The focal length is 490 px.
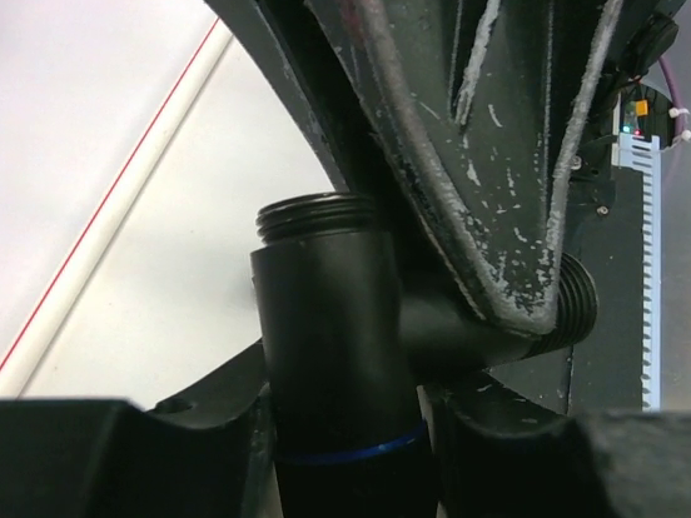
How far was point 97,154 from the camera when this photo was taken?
1.529ft

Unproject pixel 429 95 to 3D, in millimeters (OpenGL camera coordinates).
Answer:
(13, 26, -76)

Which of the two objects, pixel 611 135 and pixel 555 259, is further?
pixel 611 135

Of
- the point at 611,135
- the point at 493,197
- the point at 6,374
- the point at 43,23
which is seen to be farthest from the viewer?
the point at 43,23

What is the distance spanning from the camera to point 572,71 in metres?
0.088

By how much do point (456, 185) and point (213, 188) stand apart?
400 millimetres

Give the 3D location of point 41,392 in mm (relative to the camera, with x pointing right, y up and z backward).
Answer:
(-228, -100, -367)

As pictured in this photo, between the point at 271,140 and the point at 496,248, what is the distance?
420 millimetres

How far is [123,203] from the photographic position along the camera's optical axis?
0.427 metres

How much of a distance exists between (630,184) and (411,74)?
1.477 feet

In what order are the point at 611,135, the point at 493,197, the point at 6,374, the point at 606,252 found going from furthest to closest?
the point at 611,135 > the point at 606,252 > the point at 6,374 > the point at 493,197

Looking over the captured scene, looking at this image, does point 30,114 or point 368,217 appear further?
point 30,114

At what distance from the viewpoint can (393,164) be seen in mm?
78

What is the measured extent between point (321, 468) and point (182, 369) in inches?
13.19

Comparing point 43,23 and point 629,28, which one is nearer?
point 629,28

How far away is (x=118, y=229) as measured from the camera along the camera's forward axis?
42.9cm

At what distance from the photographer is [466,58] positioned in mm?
81

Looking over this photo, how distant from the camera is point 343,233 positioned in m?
0.079

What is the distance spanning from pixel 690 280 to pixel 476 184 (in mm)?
424

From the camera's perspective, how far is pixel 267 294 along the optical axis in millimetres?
82

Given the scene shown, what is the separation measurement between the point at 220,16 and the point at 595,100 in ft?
1.466

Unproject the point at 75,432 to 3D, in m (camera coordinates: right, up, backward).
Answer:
(-0.018, -0.012, -0.033)

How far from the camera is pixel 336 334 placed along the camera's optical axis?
0.254ft
